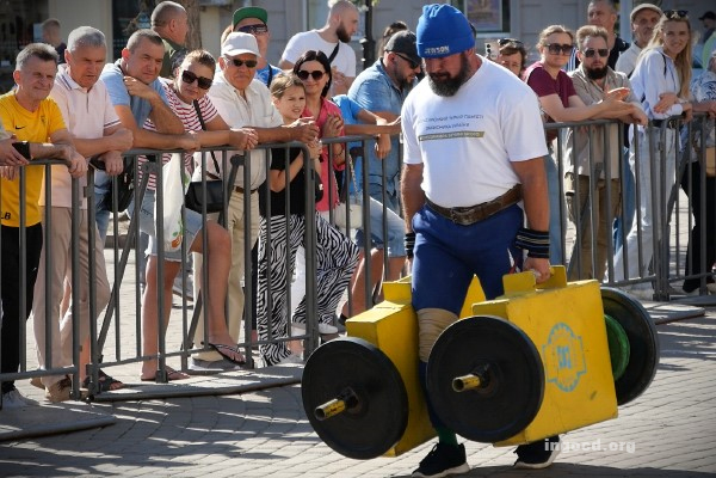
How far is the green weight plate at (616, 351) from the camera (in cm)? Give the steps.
Edges: (605, 314), (616, 381)
True span ≈ 28.6 cm
Span in the image = √((616 - 605)² + (381 - 314)²) = 68 px
Focal length ≈ 2340 px
Distance = focal length · true span / span in the image = 2340 · 28.6 / 68 = 984.2 cm
